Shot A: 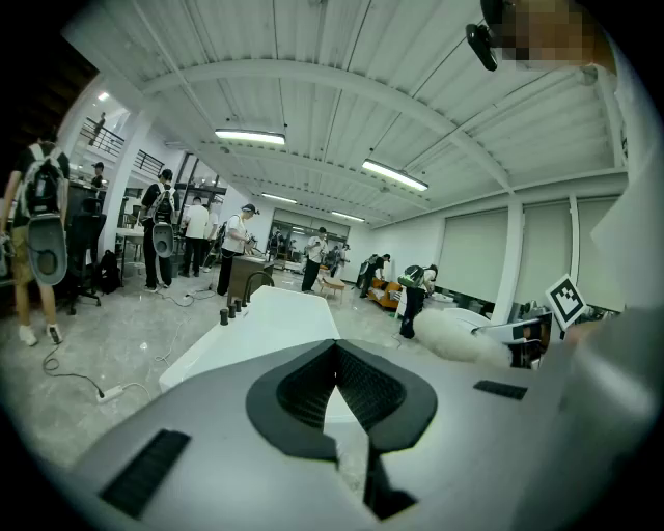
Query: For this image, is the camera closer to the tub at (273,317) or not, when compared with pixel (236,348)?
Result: nope
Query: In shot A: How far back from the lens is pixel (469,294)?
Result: around 240cm
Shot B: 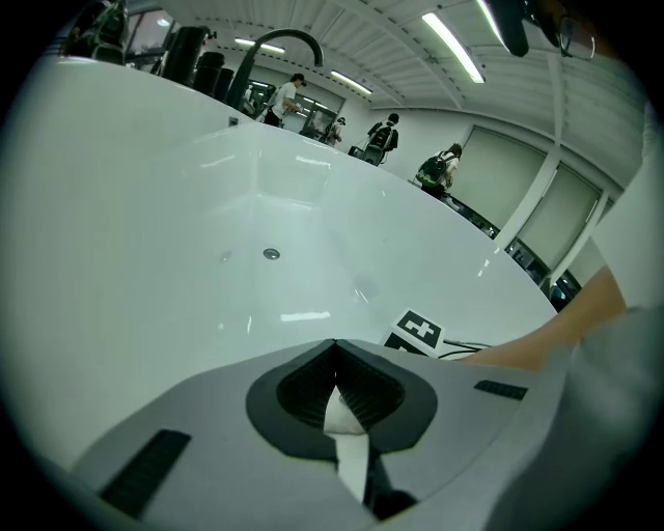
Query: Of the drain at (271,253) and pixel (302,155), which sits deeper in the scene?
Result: pixel (302,155)
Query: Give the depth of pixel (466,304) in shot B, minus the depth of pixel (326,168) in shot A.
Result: -249cm
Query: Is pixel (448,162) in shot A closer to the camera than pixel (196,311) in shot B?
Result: nope
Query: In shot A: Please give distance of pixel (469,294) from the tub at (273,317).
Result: around 329cm
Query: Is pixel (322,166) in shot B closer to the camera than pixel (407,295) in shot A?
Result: yep
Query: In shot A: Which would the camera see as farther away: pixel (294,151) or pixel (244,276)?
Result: pixel (294,151)
